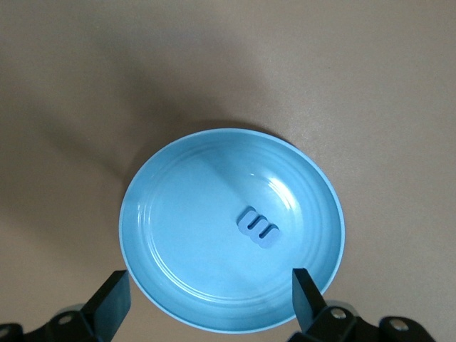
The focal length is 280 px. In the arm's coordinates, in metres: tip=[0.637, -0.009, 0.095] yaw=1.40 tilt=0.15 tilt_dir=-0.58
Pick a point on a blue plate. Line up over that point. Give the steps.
Blue plate: pixel (229, 208)
Spot straight below the gripper: (222, 211)
Offset right in the image ≈ 0.006 m
Offset up in the image ≈ 0.003 m
Image right, in the arm's axes = (cos(yaw), sin(yaw)) = (cos(1.40), sin(1.40)) = (0.170, 0.985)
Image up, in the arm's axes = (-sin(yaw), cos(yaw)) = (-0.985, 0.170)
Move = offset right * image right + offset up * image up = 0.006 * (0.170, 0.985) + 0.003 * (-0.985, 0.170) = (-0.002, 0.006) m
New position = tip + move = (0.637, -0.009) + (-0.002, 0.006) = (0.635, -0.003) m
Distance to move = sqrt((-0.002)^2 + 0.006^2) = 0.006 m
Lined up to begin with (within 0.02 m)? 0.006 < 0.02, so yes
